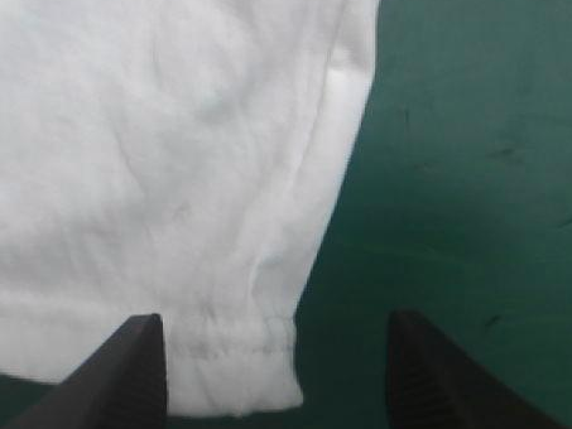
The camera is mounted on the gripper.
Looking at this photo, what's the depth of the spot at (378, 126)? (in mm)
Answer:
138
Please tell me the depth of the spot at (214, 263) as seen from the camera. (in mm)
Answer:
142
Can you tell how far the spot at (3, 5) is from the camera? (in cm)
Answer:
12.8
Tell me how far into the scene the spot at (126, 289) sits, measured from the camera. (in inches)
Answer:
5.7
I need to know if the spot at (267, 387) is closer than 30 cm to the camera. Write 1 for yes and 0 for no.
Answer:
1
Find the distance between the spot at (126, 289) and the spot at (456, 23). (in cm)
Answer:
9.4
